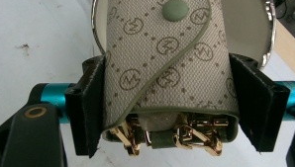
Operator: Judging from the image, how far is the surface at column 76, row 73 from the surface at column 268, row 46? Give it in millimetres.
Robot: Roughly 161 mm.
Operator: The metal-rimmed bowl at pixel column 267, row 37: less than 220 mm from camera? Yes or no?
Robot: yes
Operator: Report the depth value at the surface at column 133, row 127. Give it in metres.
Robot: Estimated at 0.096 m.
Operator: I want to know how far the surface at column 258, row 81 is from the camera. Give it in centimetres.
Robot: 8.1 cm or so.
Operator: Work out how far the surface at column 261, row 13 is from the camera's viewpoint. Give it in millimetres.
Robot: That's 133 mm.
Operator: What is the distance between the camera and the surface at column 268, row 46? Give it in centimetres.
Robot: I'd estimate 13.1 cm.
